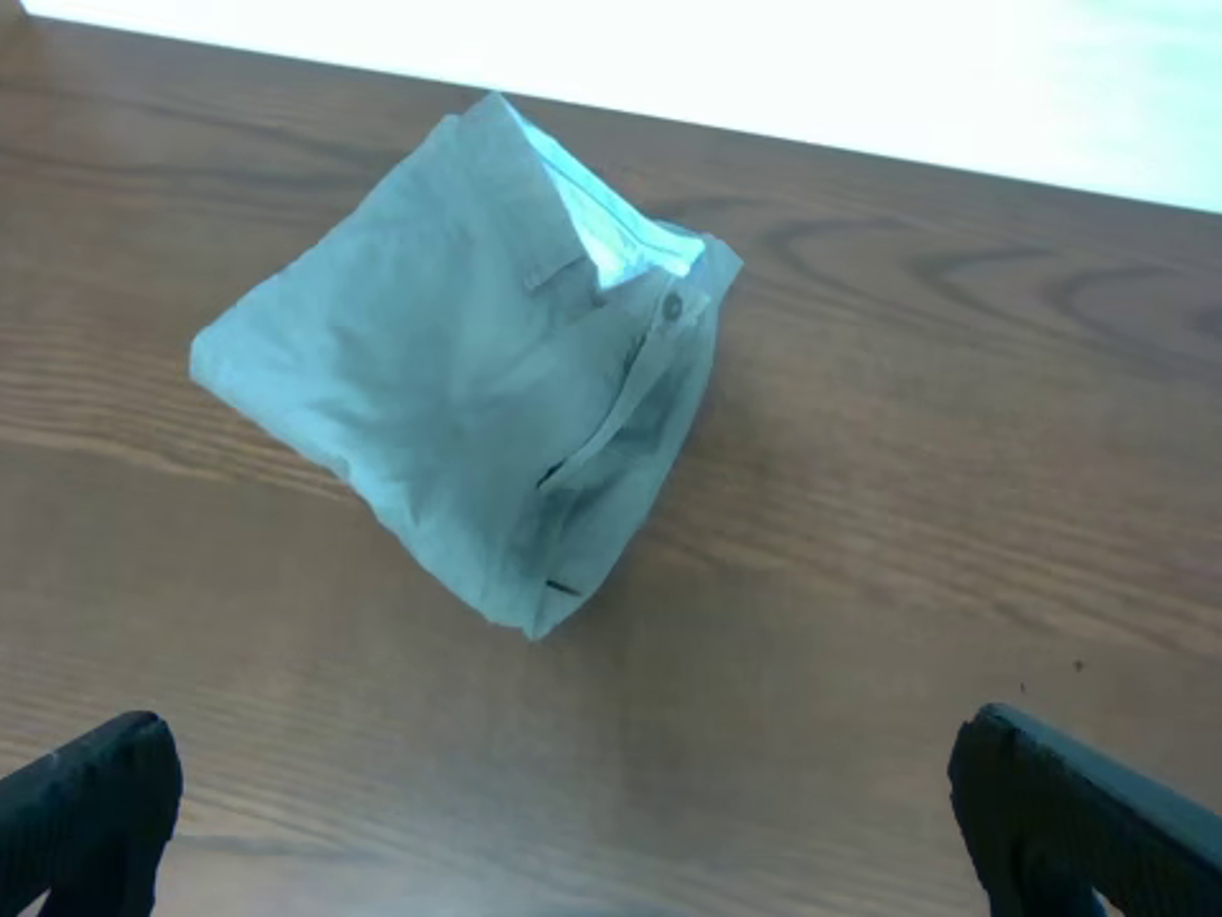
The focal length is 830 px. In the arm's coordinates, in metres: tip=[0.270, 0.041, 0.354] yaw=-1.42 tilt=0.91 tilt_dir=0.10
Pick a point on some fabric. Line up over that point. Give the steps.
Fabric: at (469, 355)
Where the gripper would land: (519, 833)
Gap right in the image ≈ -0.039 m
Gap up in the image ≈ 0.268 m
Image right, in the arm's axes = (cos(yaw), sin(yaw)) = (cos(-1.42), sin(-1.42)) = (0.150, -0.989)
Image up, in the arm's axes = (-sin(yaw), cos(yaw)) = (0.989, 0.150)
Move = gap right · image right + gap up · image up = -0.039 · (0.150, -0.989) + 0.268 · (0.989, 0.150) = (0.259, 0.079) m
Goal = tip + move = (0.270, 0.041) + (0.259, 0.079) = (0.529, 0.120) m
Distance to move = √(0.259² + 0.079²) = 0.271 m
Lined up before moving (within 0.02 m)? 0.271 ≥ 0.02, so no
